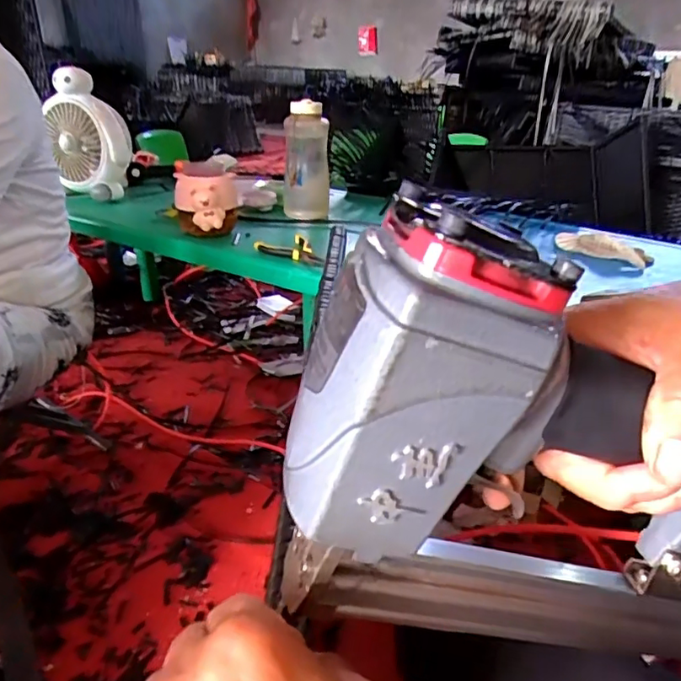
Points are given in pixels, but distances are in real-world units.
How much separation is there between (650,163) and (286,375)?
1579mm

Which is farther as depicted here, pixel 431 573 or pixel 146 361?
pixel 146 361

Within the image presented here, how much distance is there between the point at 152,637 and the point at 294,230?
83.9 cm

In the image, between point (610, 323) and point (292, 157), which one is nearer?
point (610, 323)

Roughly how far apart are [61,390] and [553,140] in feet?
6.96

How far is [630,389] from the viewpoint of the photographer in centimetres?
18.3

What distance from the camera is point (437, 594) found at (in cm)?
21.1

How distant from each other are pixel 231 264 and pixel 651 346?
956mm

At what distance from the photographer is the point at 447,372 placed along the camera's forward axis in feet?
0.46

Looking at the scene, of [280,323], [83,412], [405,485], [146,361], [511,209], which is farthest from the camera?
[280,323]

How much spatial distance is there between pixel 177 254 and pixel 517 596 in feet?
3.36

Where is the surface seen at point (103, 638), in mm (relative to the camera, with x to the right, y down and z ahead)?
(-382, 480, 893)

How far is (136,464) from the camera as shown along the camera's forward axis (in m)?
1.25

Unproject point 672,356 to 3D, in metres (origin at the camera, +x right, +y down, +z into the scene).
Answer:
(0.110, 0.005, 0.183)

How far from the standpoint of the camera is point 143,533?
3.526 ft

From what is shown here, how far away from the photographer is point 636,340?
19.7 cm

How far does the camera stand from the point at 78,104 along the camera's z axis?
53.54 inches

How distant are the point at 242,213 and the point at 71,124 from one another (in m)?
0.52

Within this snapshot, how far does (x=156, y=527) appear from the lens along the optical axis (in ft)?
3.62

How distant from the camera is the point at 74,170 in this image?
4.791 feet

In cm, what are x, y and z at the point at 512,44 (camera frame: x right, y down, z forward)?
(77.7, -134.3, 251.2)

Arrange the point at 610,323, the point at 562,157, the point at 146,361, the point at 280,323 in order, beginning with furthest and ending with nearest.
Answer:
the point at 562,157
the point at 280,323
the point at 146,361
the point at 610,323

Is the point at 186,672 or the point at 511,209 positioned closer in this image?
the point at 186,672
